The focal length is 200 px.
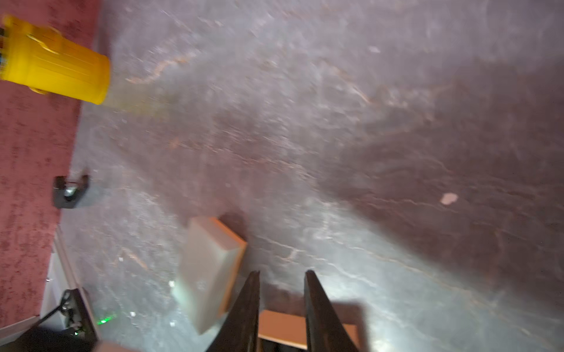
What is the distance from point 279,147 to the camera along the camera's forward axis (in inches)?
6.69

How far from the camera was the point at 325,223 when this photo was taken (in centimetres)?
14.6

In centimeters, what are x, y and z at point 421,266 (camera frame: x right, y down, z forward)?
(8.4, 5.1, 11.5)

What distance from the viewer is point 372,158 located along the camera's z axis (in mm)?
131

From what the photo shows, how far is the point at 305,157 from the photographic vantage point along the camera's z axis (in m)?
0.157

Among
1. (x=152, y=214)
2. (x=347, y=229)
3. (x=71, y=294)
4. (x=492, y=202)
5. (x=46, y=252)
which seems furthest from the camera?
(x=46, y=252)

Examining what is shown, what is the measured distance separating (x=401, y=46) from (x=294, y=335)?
0.190 meters

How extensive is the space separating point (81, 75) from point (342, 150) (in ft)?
1.504

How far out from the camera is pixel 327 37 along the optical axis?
0.496 feet

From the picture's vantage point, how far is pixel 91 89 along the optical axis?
362mm

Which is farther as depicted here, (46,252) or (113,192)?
(46,252)

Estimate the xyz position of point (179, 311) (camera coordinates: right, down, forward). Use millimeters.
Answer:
(-117, 153, 233)

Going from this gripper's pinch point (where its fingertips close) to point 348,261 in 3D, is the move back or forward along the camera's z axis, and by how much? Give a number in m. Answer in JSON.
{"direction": "forward", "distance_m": 0.041}

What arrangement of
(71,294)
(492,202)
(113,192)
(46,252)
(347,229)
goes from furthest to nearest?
(46,252)
(71,294)
(113,192)
(347,229)
(492,202)

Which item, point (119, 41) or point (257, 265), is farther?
point (119, 41)

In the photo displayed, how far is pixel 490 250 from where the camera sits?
0.101 m

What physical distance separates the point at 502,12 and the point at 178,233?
31.0 centimetres

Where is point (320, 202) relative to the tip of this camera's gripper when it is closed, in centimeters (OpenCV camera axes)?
(3.1, -2.9, 5.4)

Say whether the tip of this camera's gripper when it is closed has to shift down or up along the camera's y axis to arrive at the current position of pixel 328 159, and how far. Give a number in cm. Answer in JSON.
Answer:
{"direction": "up", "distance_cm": 5.9}

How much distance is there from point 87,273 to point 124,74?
366mm

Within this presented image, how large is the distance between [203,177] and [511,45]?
24.3 cm

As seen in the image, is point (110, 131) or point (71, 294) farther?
point (71, 294)

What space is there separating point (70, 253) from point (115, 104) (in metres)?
0.356

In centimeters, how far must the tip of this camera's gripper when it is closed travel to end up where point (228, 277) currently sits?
9.8

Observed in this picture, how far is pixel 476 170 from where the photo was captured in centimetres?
10.5

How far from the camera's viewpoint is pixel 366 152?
13.3 cm

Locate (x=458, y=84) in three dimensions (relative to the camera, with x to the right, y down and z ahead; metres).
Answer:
(0.101, -0.046, 0.110)
